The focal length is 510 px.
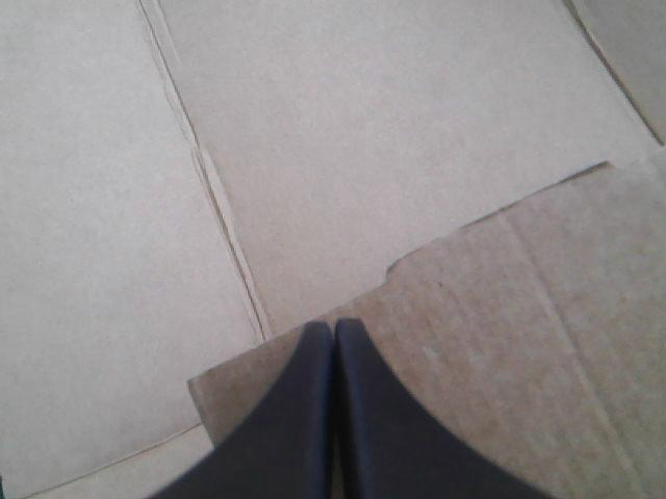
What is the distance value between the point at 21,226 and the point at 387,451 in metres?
0.213

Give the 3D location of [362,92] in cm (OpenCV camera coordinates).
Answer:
(1.5, -5.7, 22.2)

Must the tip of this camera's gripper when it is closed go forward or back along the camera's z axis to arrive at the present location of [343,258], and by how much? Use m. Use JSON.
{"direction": "forward", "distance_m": 0.084}

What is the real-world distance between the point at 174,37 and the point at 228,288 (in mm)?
119

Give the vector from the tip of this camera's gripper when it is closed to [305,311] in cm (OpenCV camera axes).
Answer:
(-1.1, 0.3, 8.1)

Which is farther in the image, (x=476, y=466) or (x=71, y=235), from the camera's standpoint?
(x=71, y=235)

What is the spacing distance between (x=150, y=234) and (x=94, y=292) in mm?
33

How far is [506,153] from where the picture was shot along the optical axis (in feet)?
0.684

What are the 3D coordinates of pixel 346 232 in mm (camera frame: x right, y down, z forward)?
(7, 3, 207)

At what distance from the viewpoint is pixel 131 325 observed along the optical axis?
20.9 centimetres

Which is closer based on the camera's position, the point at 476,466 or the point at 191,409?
the point at 476,466

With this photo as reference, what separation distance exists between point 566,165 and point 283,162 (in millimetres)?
114

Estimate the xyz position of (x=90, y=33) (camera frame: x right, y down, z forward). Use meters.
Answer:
(-0.112, -0.089, 0.244)

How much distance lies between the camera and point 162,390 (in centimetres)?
20.1

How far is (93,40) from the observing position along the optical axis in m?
0.243

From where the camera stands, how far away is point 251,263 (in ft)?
0.684

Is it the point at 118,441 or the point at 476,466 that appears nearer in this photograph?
the point at 476,466

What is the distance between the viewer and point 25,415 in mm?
205

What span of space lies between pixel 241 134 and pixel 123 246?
69 millimetres

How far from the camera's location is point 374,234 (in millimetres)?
205

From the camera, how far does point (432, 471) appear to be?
0.062m

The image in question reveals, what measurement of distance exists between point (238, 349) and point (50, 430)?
8.0cm

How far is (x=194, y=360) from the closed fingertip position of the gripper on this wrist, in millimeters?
101

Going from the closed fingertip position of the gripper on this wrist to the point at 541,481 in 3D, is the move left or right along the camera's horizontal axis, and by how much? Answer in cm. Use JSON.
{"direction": "right", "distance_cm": 4.8}

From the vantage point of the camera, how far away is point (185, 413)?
19.8 centimetres
